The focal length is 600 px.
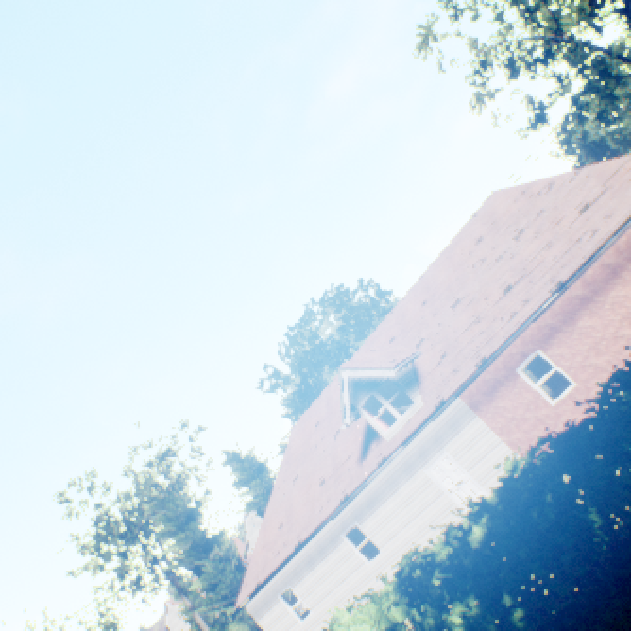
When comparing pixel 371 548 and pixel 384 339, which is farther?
pixel 371 548

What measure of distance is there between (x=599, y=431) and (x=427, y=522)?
17.4 meters

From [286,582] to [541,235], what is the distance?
699 inches

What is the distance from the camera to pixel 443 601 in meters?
6.92

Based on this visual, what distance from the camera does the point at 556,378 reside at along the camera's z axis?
28.7 metres

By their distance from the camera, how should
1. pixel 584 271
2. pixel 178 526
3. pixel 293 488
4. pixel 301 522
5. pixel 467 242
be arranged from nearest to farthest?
pixel 584 271 < pixel 467 242 < pixel 301 522 < pixel 293 488 < pixel 178 526

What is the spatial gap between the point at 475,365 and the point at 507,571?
44.4 feet

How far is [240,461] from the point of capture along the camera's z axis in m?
37.5

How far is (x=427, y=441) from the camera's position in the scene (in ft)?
70.6

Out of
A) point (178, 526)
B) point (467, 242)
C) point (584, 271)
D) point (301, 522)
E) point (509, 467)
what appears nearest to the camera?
point (509, 467)

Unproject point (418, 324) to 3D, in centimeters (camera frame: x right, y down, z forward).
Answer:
(418, 38, 2443)

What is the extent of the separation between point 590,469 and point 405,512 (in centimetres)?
1749

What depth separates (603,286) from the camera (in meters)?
17.9

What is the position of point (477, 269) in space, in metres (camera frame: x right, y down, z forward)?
(6.01, -1.68, 22.50)

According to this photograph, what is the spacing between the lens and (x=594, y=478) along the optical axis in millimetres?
6060

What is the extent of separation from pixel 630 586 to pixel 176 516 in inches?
1107

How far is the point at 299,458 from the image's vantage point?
2845 centimetres

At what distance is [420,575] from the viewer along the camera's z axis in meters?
7.10

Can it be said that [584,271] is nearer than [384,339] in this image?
Yes

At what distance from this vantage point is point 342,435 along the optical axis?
25.8m

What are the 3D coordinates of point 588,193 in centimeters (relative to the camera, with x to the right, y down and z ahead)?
(852, -376, 1898)

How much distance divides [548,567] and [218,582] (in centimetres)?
2729

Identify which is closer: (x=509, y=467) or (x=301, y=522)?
(x=509, y=467)
